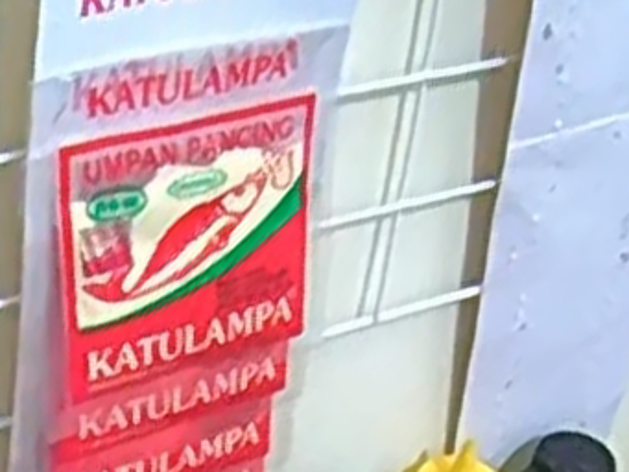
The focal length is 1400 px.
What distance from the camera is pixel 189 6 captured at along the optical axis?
454mm

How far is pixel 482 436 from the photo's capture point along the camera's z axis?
2.294 feet

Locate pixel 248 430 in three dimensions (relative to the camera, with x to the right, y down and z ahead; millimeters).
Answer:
(-26, 78, 558)

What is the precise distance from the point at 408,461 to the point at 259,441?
0.487ft

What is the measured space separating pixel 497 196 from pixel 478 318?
73 mm

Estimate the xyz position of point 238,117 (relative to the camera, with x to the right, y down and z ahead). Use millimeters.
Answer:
(-26, -41, 482)

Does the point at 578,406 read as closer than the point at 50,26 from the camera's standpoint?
No

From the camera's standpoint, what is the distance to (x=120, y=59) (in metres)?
0.444

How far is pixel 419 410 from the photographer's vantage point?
0.680m

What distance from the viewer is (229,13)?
464mm

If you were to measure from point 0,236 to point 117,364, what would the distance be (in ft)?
0.203

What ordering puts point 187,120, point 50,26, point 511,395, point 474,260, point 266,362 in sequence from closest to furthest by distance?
point 50,26 → point 187,120 → point 266,362 → point 474,260 → point 511,395

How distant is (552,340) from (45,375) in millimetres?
273

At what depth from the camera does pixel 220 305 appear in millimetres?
509

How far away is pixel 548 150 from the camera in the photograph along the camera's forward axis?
0.582m

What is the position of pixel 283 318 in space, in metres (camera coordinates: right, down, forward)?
(-0.012, 0.031, 0.529)

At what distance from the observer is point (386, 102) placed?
54.1 cm

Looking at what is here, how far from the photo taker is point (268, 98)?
48.6 centimetres

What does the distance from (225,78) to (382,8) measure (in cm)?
8.4

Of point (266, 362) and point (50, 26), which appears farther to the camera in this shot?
point (266, 362)

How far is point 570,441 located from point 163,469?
0.242 meters

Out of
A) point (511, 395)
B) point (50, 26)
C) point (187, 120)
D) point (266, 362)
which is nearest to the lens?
point (50, 26)

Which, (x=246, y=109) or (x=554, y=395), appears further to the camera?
(x=554, y=395)
